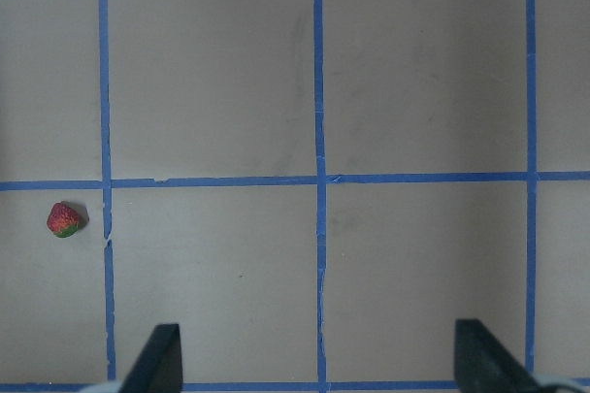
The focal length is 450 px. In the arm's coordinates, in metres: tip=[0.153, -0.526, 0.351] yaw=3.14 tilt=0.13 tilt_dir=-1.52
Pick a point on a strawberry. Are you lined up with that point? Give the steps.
Strawberry: pixel (64, 219)
Spot straight below the gripper: (298, 230)
Gap right in the picture ≈ -0.252 m
Gap up in the picture ≈ 0.020 m
Picture right, in the arm's axes = (cos(yaw), sin(yaw)) = (cos(3.14), sin(3.14)) = (-1.000, 0.002)
Picture up, in the arm's axes = (-sin(yaw), cos(yaw)) = (-0.002, -1.000)
Move = gap right × picture right + gap up × picture up = -0.252 × (-1.000, 0.002) + 0.020 × (-0.002, -1.000) = (0.252, -0.021) m
Target = tip + move = (0.153, -0.526) + (0.252, -0.021) = (0.405, -0.547) m
Distance to move = √(0.252² + (-0.021)²) = 0.253 m
Lined up (within 0.02 m)? 0.253 ≥ 0.02, so no
